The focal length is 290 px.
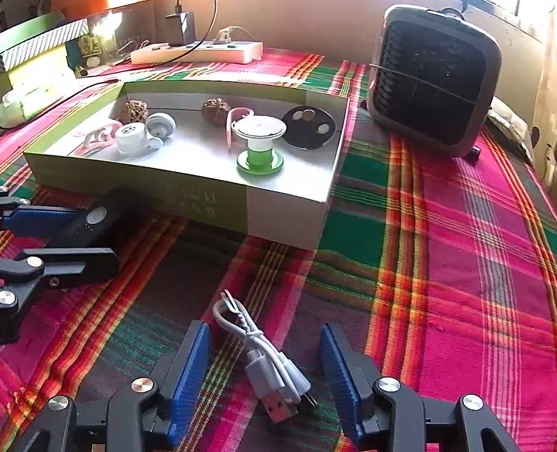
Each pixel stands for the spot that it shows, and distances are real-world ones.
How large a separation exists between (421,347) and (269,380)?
3.01 inches

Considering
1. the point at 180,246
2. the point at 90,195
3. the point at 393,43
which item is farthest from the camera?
the point at 393,43

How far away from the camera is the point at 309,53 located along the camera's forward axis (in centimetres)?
54.3

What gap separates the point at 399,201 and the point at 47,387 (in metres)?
0.237

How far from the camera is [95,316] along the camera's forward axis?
122 millimetres

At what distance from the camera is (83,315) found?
0.121 meters

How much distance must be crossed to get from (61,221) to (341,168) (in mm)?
195

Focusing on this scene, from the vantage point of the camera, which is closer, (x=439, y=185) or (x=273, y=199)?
(x=273, y=199)

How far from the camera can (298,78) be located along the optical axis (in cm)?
37.1

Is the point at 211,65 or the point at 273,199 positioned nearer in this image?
the point at 273,199

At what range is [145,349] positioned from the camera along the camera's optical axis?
114mm

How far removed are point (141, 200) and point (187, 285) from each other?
6.4 cm

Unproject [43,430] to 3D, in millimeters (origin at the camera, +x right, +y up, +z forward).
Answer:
(-59, -50, 42)

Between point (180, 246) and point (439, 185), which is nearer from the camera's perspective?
point (180, 246)

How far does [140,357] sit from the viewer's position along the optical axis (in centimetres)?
11.1

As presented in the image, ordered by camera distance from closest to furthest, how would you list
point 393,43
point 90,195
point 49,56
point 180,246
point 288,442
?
1. point 288,442
2. point 180,246
3. point 90,195
4. point 393,43
5. point 49,56

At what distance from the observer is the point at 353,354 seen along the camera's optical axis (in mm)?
90

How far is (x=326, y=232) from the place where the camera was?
0.552 feet

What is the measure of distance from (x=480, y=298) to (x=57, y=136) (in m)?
0.347

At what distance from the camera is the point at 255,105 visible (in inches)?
10.02

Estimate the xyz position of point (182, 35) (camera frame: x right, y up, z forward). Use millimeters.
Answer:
(-165, 351, 432)

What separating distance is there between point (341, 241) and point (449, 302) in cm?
7.2

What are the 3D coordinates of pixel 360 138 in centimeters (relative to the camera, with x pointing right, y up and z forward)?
(7.4, 8.1, 25.3)
